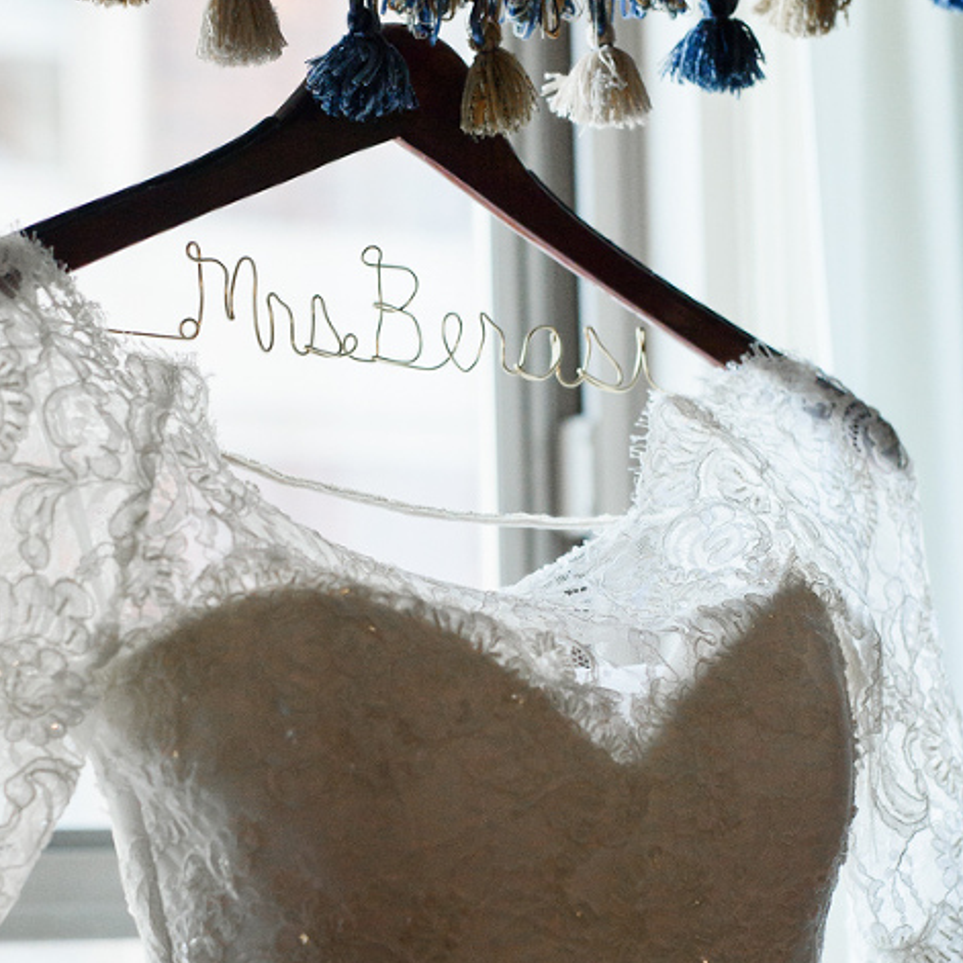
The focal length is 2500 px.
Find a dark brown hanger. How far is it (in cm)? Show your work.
Location: (434, 146)
Edges: (39, 221), (765, 342)
Size in pixels = √((765 - 39)² + (342 - 221)²) = 736 px
True size ≈ 32.9 cm
Depth = focal length × true size / size in pixels = 2500 × 32.9 / 736 = 111.8 cm
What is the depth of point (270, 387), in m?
1.654
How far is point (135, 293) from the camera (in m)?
1.625
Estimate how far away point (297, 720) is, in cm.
100.9
